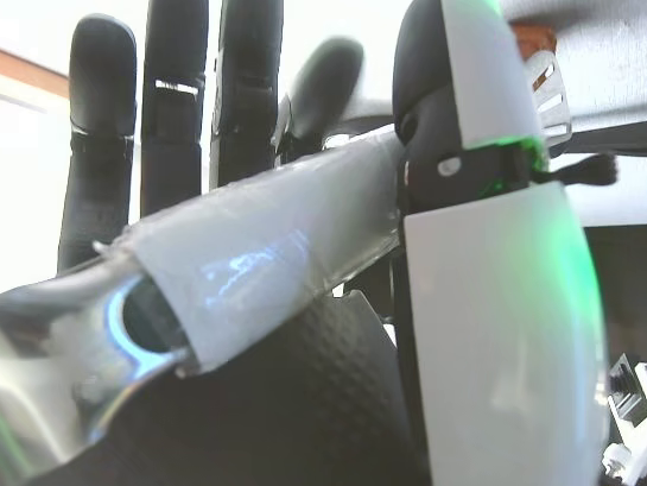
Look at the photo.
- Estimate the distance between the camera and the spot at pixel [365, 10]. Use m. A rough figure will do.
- Approximately 0.17 m
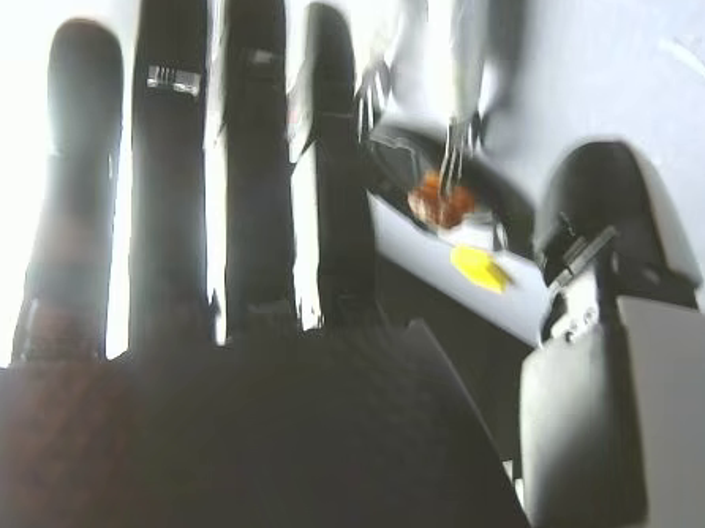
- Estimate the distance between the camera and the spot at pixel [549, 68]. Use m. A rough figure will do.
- Approximately 0.21 m
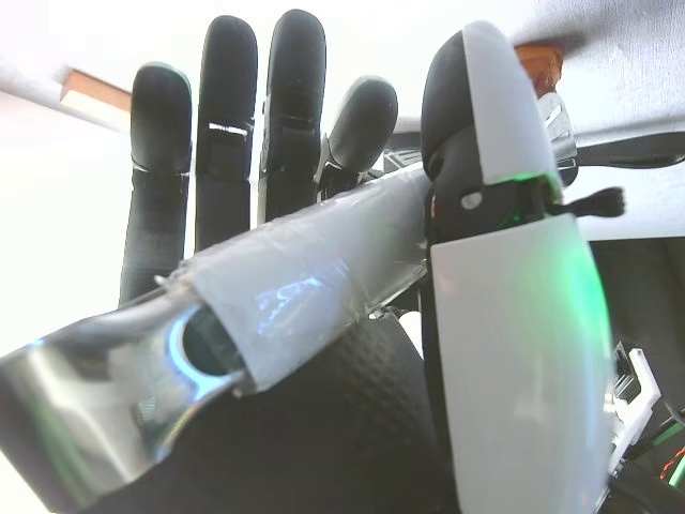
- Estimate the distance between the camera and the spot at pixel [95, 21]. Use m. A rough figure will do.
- Approximately 0.17 m
